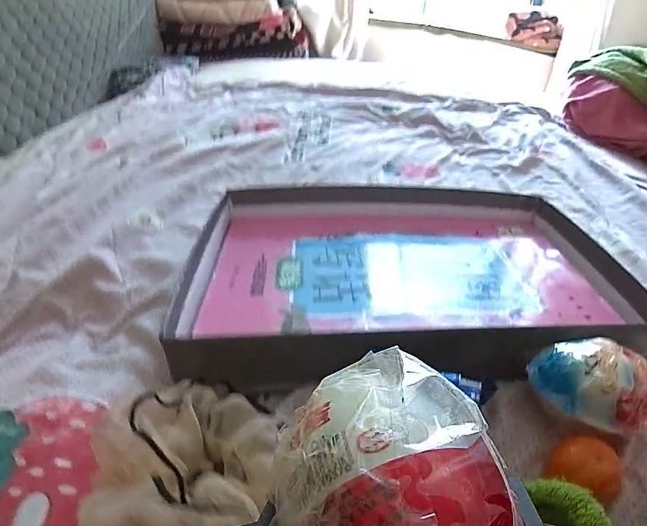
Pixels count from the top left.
what is distance of point x=99, y=369 to the camera
[mm] 240 millimetres.
what is distance of point x=349, y=7 to the camera
[mm] 2441 millimetres.
what is distance of point x=140, y=69 to the camera
[mm] 1268 millimetres.
what is distance of point x=320, y=125 to the camera
[mm] 699 millimetres.
